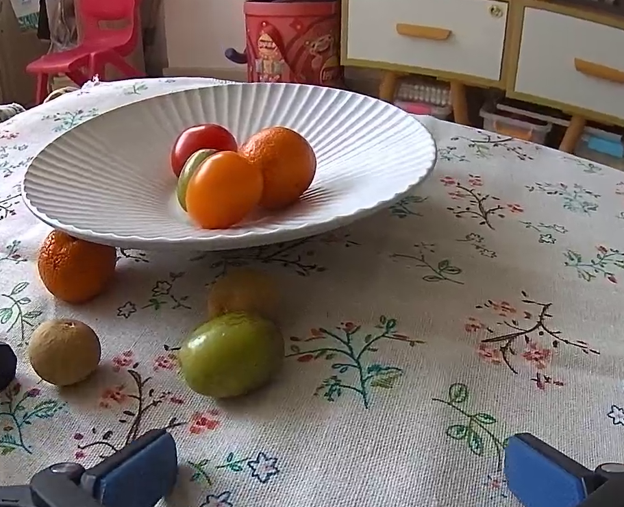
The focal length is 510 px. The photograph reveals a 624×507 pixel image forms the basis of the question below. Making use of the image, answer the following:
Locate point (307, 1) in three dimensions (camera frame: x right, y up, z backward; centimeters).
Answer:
(-1.8, 63.6, -117.1)

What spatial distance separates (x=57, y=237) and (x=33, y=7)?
187.4cm

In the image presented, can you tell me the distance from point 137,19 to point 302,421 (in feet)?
4.683

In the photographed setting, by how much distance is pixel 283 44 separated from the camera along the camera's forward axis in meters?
1.192

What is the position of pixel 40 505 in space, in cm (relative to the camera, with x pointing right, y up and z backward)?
(-4.8, -4.2, -7.1)

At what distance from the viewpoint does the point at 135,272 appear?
0.226m

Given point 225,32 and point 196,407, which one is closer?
point 196,407

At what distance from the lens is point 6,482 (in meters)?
0.131

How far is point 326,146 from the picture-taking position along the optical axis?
0.976ft

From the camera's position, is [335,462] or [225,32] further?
[225,32]

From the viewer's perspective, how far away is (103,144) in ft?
0.937

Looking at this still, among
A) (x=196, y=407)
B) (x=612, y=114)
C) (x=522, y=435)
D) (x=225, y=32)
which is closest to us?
(x=522, y=435)

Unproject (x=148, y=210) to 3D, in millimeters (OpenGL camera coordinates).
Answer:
(-85, 24, -257)

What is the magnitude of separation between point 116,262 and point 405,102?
3.564ft

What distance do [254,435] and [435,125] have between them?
0.302 metres

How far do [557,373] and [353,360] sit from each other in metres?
0.079

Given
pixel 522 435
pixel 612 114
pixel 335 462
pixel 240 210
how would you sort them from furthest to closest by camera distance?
1. pixel 612 114
2. pixel 240 210
3. pixel 335 462
4. pixel 522 435

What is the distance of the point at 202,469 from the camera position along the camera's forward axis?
0.141 m

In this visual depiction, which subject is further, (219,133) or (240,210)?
(219,133)

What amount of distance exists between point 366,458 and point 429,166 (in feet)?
0.428

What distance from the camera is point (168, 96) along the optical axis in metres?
0.329

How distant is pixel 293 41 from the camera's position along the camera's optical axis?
118.6 centimetres

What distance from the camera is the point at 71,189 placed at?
0.772 feet
